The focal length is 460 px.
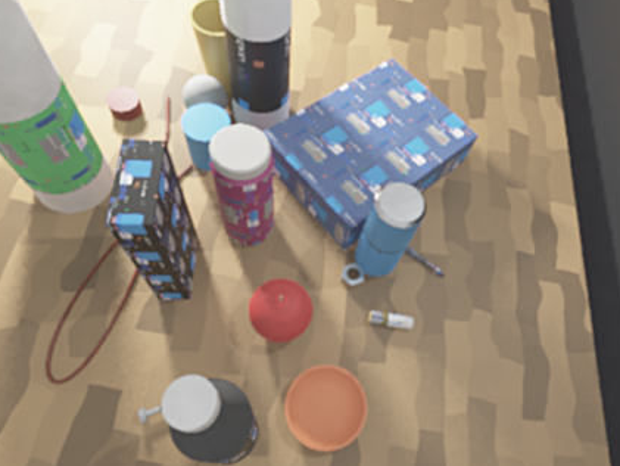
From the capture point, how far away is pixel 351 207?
1.737 ft

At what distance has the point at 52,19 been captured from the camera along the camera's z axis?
71.4 cm

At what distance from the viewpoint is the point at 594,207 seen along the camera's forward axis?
696 mm

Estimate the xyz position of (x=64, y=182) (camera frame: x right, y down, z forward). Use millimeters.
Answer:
(-263, -53, 519)

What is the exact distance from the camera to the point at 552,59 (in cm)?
76.3

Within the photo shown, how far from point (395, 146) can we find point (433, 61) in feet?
0.82

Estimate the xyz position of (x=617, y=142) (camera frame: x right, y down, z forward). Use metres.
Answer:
(0.467, -0.137, 0.667)

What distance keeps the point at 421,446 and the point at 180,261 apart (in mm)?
317

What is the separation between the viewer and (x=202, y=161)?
59.5cm

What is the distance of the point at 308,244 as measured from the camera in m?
0.57

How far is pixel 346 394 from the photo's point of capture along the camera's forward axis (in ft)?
1.58

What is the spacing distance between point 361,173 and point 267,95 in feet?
0.50

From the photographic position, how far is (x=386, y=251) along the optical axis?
1.597 ft

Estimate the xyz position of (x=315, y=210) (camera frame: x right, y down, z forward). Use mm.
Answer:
(9, -27, 570)

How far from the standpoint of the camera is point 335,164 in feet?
1.82
